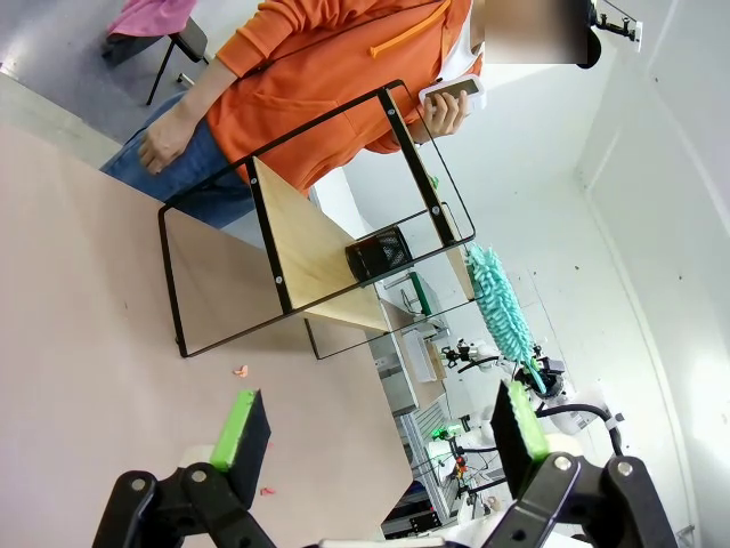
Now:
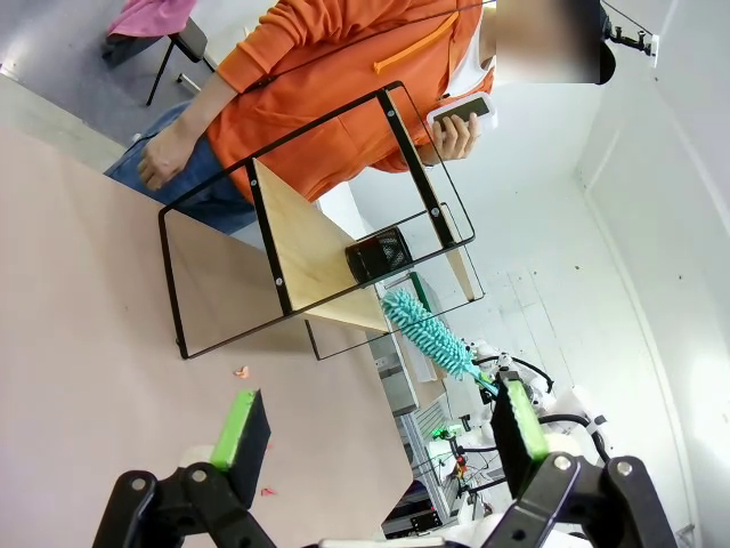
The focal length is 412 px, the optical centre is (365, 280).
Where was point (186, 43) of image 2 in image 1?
[186, 43]
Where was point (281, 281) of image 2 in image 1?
[280, 279]
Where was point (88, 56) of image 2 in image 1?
[87, 56]
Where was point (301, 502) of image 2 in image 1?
[301, 503]
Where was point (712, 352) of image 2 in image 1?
[712, 352]
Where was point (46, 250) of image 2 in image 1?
[44, 248]
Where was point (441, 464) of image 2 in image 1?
[441, 464]
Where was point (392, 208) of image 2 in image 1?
[392, 204]
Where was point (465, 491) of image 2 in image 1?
[465, 491]
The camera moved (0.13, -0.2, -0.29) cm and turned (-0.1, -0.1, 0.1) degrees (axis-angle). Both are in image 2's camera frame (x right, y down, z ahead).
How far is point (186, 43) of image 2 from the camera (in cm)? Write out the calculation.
Same point in image 1: (186, 43)
Lens distortion: too large to triangulate
Depth ~ 126.7 cm
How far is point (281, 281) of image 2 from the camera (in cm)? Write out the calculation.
Same point in image 1: (280, 279)
Lens distortion: small
Without the rotation = (280, 279) rotated by (0.1, 0.1, -0.1) degrees = (281, 278)
Disparity in y = 278 - 281 = -3 px, too small to triangulate
Depth ~ 42.0 cm
